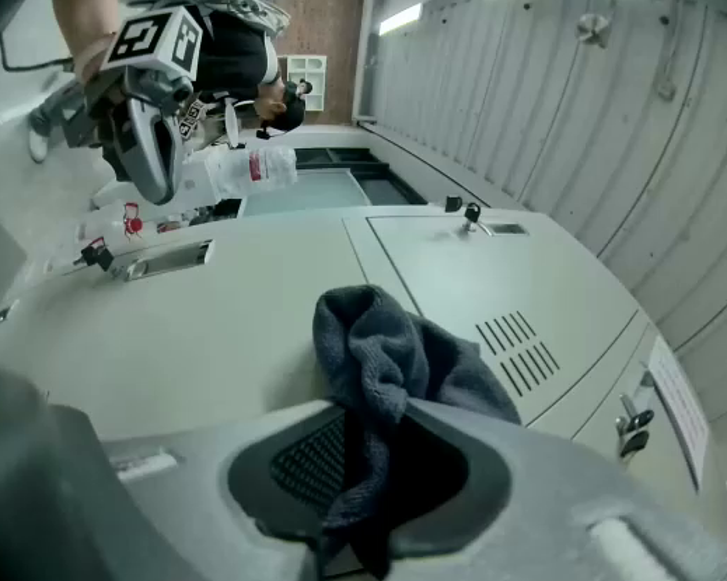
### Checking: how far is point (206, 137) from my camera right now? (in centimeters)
238.1 centimeters

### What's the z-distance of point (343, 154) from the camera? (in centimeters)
336.1 centimeters

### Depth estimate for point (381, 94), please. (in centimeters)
319.0 centimeters

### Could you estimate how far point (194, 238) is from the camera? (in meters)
0.209 meters

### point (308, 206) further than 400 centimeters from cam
nope

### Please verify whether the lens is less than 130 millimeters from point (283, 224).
nope

